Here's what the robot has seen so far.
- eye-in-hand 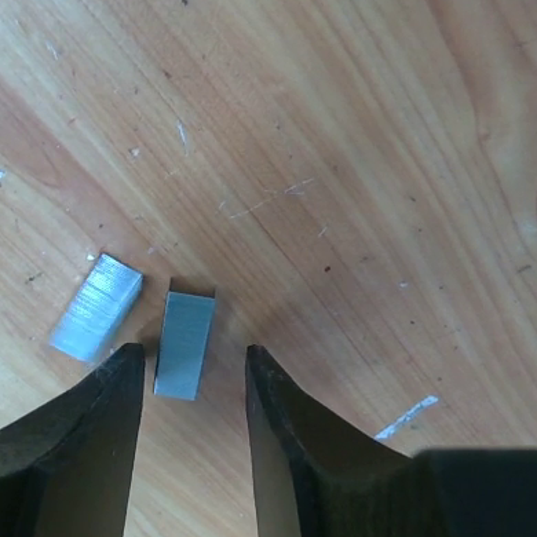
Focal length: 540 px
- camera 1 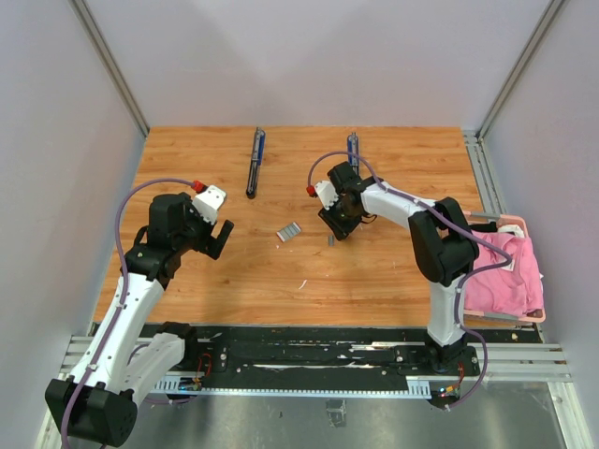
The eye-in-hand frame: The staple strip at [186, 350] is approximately 0.5 inches in width.
